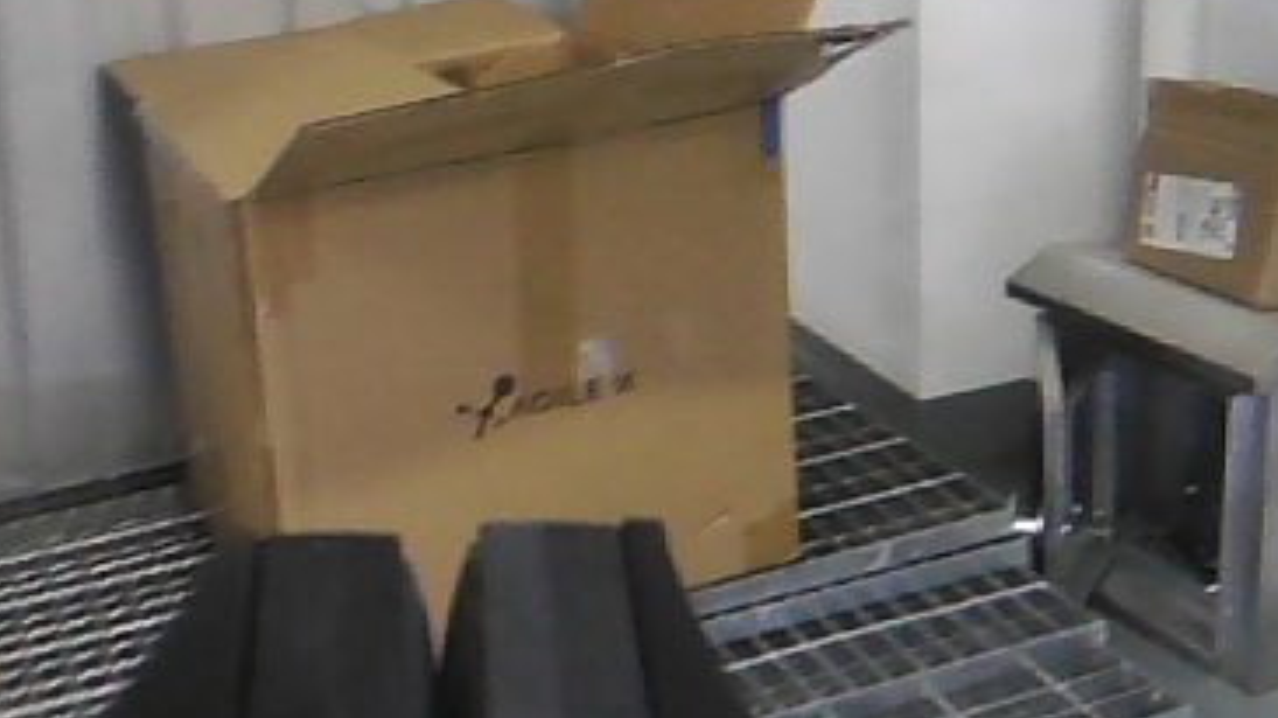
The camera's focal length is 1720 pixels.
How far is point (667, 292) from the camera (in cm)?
151.5
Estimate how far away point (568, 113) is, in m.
1.35
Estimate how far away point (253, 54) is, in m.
1.90
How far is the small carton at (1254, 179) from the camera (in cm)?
171.2
